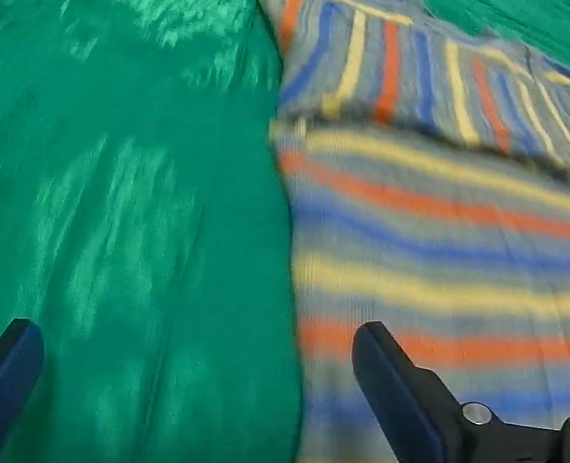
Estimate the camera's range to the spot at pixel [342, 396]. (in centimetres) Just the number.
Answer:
14.2
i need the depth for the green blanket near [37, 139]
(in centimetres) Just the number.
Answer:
16.7
